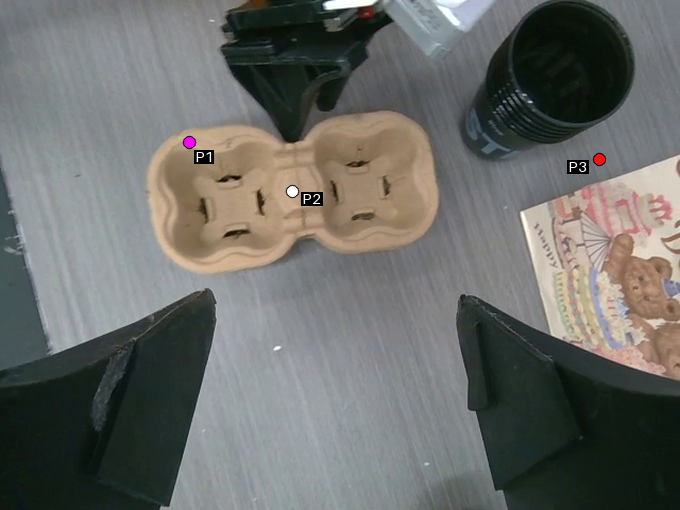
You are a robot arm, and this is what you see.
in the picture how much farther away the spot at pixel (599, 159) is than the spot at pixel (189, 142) Around 10.7 cm
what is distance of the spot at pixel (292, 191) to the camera Around 30.8 cm
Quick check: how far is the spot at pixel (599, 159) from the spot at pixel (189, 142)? Around 38.4 cm
